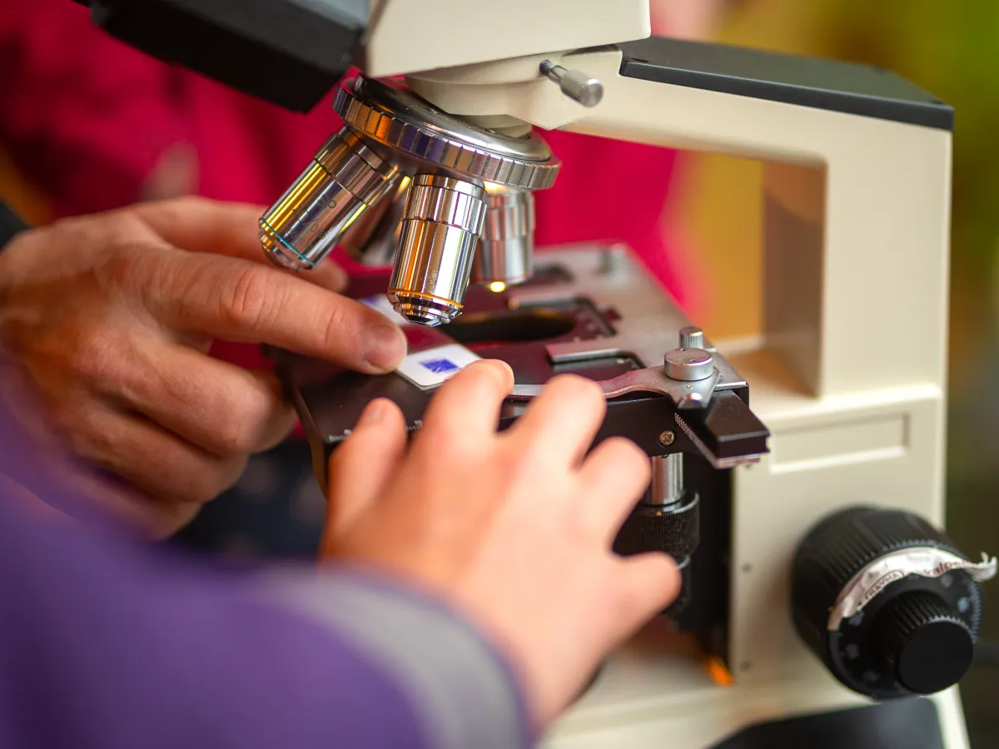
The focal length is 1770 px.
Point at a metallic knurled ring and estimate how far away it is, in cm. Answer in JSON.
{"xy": [442, 136], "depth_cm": 46.8}
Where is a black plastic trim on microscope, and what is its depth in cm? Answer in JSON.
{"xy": [784, 79], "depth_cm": 51.2}
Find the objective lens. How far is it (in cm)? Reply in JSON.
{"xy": [437, 248], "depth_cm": 47.3}
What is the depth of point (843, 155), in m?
0.51
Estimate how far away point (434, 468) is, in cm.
41.8
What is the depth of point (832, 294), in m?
0.53
